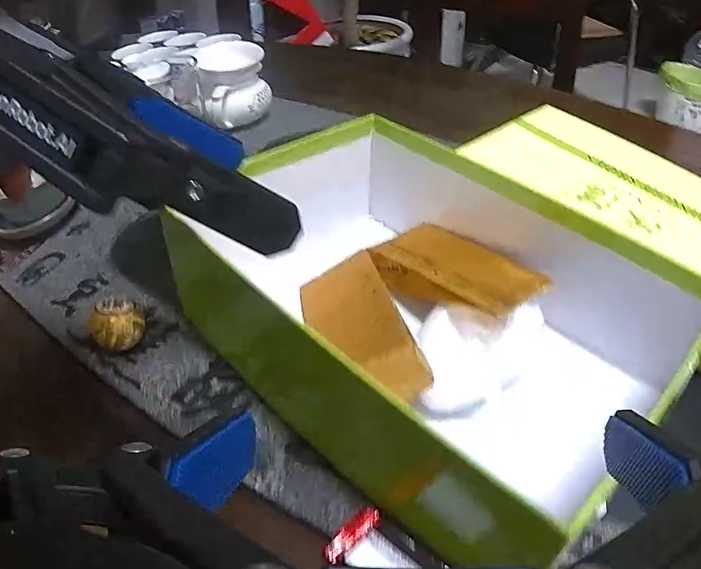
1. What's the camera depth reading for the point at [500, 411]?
12.3 in.
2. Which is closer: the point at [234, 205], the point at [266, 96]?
The point at [234, 205].
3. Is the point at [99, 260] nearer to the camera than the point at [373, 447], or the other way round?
The point at [373, 447].
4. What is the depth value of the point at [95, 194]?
4.7 in.
